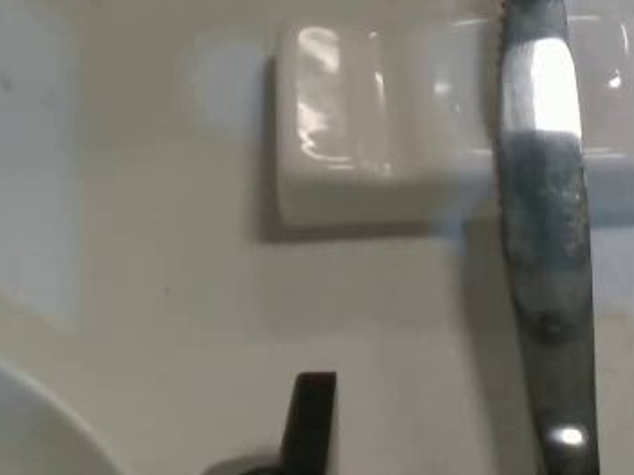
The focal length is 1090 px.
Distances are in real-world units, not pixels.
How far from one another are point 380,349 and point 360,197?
31 millimetres

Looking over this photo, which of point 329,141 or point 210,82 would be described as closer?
point 329,141

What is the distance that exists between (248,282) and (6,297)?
0.158 ft

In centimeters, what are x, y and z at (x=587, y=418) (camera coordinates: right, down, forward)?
(5.2, 3.5, 20.9)

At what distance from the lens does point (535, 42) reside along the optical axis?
0.22 meters

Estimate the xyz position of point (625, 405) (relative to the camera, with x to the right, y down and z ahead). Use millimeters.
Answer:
(62, 34, 216)

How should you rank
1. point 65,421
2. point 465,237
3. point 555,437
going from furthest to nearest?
point 465,237 > point 555,437 > point 65,421

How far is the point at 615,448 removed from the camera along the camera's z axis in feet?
0.70

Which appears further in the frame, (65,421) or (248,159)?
(248,159)

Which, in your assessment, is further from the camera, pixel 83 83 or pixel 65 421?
pixel 83 83

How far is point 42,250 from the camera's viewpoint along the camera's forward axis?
0.23m

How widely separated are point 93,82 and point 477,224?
8.9 centimetres

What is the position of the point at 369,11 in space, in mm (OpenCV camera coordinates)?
(12, -51, 247)

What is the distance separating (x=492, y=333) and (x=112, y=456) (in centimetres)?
8.1

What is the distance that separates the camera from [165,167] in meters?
0.23

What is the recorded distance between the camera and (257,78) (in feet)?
0.79

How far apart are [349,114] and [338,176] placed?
0.045ft

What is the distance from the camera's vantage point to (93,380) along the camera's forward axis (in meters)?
0.22

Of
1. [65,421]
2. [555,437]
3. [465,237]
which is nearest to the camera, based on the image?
[65,421]

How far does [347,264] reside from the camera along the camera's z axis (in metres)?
0.23

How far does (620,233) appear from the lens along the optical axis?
0.752 ft

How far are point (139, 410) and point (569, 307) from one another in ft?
0.28

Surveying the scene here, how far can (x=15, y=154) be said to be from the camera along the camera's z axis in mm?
235
